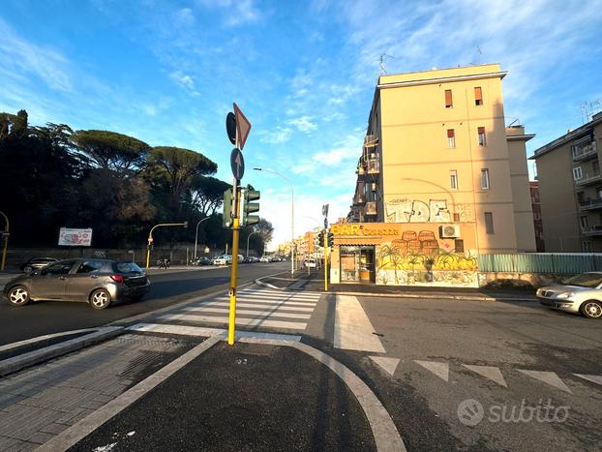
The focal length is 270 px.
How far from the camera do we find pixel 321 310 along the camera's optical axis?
9195 millimetres

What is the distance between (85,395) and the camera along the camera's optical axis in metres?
3.28

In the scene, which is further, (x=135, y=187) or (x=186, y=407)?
(x=135, y=187)

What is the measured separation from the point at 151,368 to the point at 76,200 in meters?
37.7

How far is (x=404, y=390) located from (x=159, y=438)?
293 centimetres

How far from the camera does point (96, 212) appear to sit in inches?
1323

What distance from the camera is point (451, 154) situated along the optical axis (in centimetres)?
2377

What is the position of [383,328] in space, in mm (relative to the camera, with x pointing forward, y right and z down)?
(6934, 2099, 2602)

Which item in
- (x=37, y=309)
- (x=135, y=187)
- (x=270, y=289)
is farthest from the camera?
(x=135, y=187)

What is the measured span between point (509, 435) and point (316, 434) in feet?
6.33

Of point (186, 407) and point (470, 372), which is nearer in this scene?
point (186, 407)

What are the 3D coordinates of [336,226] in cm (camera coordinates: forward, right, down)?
(1894, 245, 7)

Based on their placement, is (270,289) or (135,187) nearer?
(270,289)

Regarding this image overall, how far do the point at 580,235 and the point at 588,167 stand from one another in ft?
27.2

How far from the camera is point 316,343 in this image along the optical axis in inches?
223

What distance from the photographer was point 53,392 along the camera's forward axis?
3.33m

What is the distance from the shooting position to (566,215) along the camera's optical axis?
1417 inches

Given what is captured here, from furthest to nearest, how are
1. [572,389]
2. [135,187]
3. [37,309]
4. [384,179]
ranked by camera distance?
[135,187]
[384,179]
[37,309]
[572,389]

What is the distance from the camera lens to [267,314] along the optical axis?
27.0 feet

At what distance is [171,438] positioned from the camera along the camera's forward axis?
251 cm

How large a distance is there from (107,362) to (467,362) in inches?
232

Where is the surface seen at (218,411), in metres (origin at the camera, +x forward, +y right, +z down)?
(2.99, -0.90, 2.03)

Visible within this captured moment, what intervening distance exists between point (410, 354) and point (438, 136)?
23.8 metres
